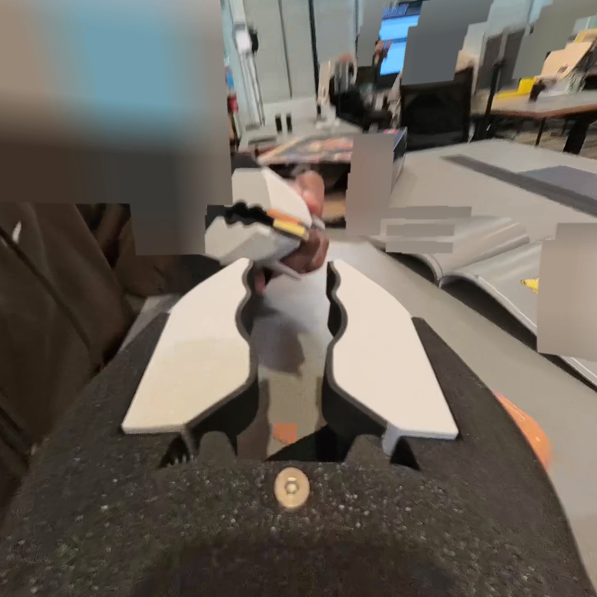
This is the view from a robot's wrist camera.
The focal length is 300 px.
(1) Give the depth of pixel x=350, y=292 relative to the camera. Give it in millimetres.
Solution: I'd say 106 mm.
(2) Pixel x=285, y=147 closer than pixel x=21, y=433?
Solution: no
(3) How far away does pixel x=421, y=316 sit from the point where this was shot, in millimetres?
Solution: It's roughly 273 mm from the lens.
(4) How far is pixel x=387, y=476 from me, looking through this camera, in millimetres?
Solution: 54 mm.
(5) Let me know how far beyond pixel x=199, y=505 pixel x=24, y=270 sits along the viewing direction. Give it in millimetres.
Solution: About 154 mm further away.
(6) How far is pixel x=24, y=270 away from pixel x=421, y=316, in millimetres?
Solution: approx 315 mm
(7) how far is pixel x=21, y=433 from pixel x=350, y=292 in real life
Give it in millimetres.
Solution: That's roughly 230 mm.
